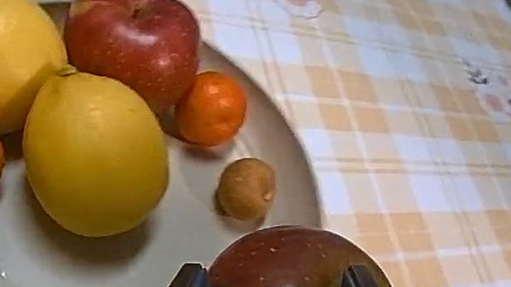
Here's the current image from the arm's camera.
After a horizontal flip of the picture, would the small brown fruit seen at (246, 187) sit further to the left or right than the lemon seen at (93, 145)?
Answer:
left
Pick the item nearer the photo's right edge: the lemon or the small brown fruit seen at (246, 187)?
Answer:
the small brown fruit
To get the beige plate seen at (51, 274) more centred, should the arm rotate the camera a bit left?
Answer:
yes
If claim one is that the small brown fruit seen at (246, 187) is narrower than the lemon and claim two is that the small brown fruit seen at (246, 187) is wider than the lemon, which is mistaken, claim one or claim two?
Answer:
claim two
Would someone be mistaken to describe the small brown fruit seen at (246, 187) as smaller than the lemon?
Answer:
no
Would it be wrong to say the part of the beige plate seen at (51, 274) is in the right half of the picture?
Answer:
yes
